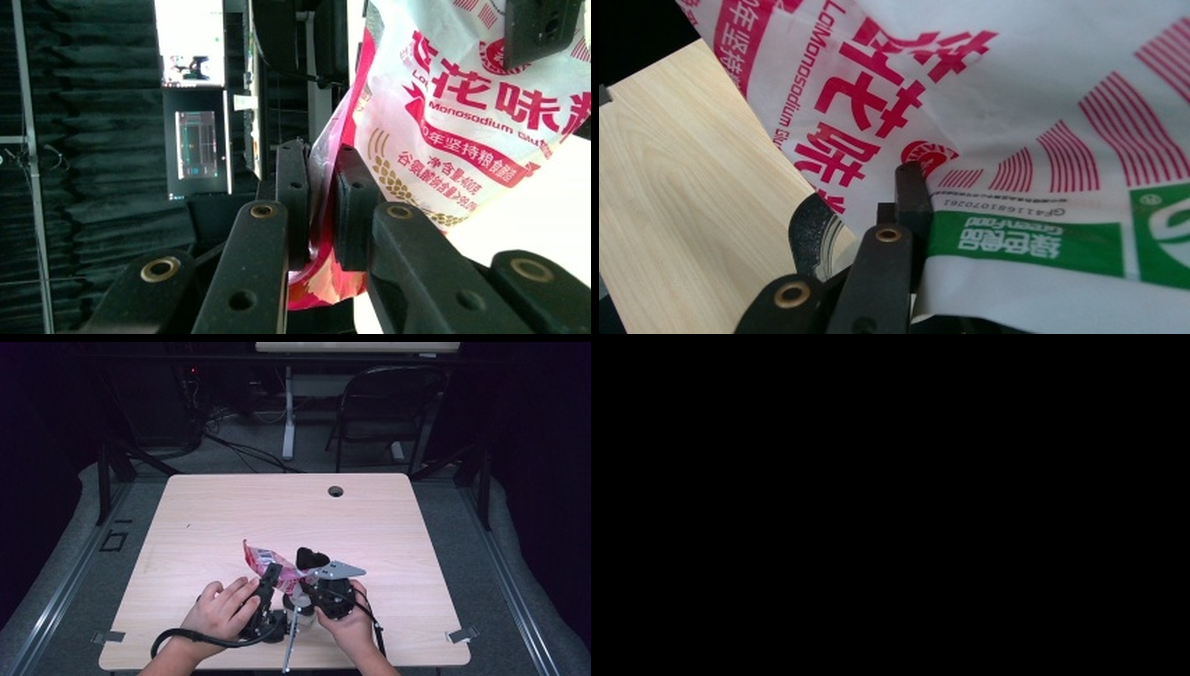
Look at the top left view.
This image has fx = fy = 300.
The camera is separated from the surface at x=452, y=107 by 141 mm.
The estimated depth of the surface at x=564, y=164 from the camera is 218 mm.
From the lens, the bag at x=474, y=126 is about 140 mm away.
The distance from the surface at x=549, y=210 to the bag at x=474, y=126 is 152 mm.
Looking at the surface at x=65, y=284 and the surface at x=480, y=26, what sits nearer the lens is the surface at x=480, y=26.
